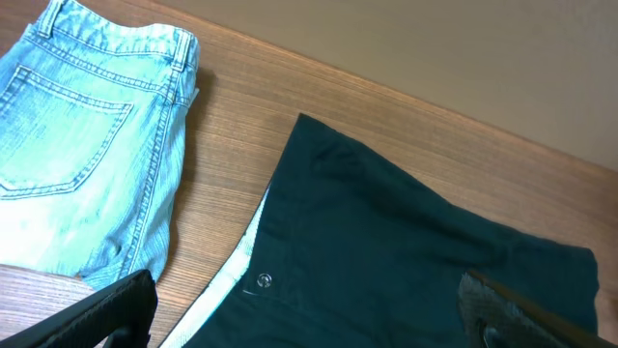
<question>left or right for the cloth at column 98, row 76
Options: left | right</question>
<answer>left</answer>
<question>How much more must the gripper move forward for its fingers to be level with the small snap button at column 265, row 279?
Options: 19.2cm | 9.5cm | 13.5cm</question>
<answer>19.2cm</answer>
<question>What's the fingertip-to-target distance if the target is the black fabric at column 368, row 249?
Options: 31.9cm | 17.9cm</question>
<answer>31.9cm</answer>
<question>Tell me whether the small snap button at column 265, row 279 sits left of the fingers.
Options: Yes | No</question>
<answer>Yes</answer>
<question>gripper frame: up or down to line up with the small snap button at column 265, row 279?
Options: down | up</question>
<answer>down</answer>
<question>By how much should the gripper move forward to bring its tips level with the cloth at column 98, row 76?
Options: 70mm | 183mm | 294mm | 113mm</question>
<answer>294mm</answer>
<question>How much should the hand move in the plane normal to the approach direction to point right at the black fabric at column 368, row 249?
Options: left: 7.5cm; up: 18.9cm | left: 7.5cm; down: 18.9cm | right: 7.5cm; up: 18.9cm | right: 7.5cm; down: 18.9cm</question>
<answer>right: 7.5cm; down: 18.9cm</answer>
